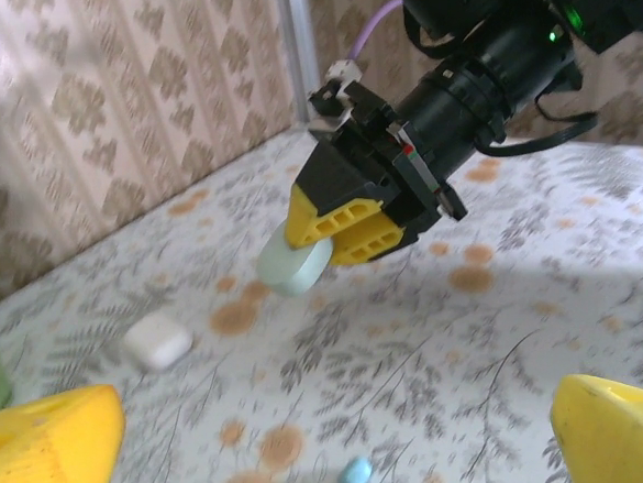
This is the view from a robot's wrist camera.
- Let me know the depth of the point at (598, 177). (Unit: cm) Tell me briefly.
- The z-distance from the camera to the point at (598, 177) is 50.5 cm.
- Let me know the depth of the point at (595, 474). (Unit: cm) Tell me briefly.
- The z-distance from the camera to the point at (595, 474) is 7.4 cm.
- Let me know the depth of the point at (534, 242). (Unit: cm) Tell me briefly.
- The z-distance from the camera to the point at (534, 242) is 42.0 cm.
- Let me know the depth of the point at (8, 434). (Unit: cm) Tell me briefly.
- The z-distance from the camera to the point at (8, 434) is 6.9 cm.
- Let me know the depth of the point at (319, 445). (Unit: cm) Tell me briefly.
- The z-distance from the camera to the point at (319, 445) is 27.7 cm.
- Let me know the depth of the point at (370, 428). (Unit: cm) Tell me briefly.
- The z-distance from the camera to the point at (370, 428) is 28.2 cm.
